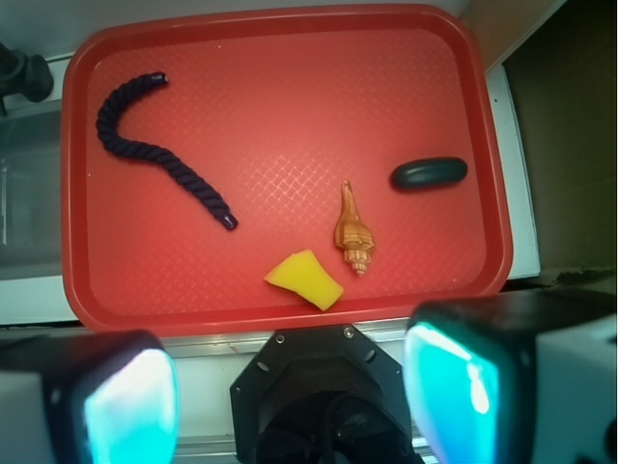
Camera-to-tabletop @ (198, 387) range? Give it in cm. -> 29.2 cm
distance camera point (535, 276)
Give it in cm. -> 30.9 cm
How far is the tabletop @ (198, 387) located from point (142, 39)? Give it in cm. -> 34.6 cm
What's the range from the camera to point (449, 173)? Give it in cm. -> 29.3 cm
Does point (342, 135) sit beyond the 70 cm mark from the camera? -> no
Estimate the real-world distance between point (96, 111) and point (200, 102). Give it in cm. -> 10.7 cm
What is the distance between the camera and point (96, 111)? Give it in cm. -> 30.7 cm
